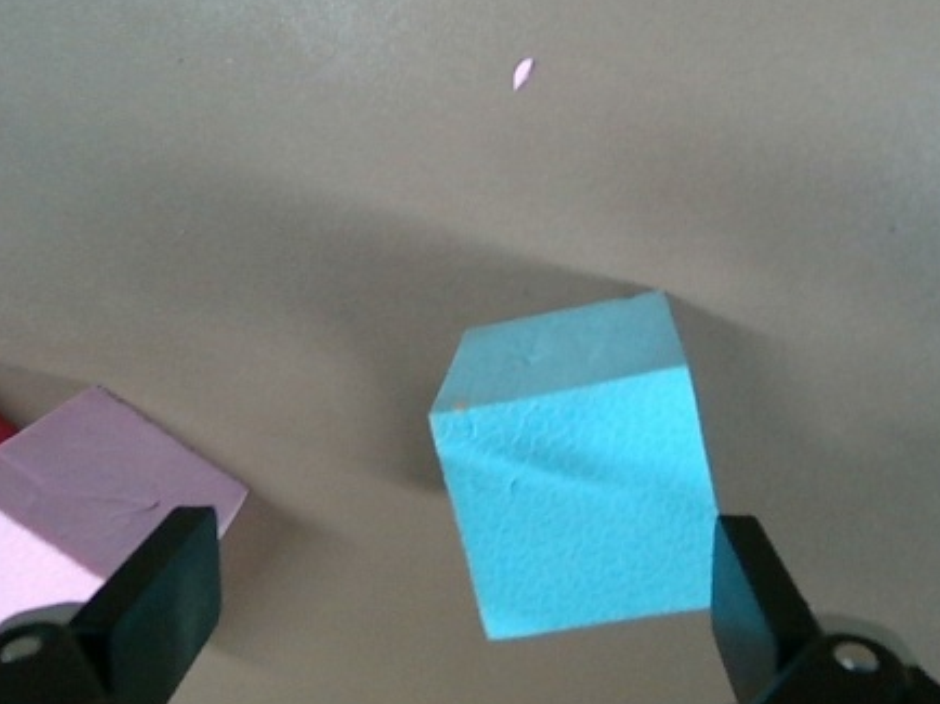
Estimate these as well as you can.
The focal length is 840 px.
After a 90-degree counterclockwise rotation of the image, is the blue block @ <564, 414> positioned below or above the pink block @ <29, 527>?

above

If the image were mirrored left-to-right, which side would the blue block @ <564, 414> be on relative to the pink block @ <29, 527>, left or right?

left

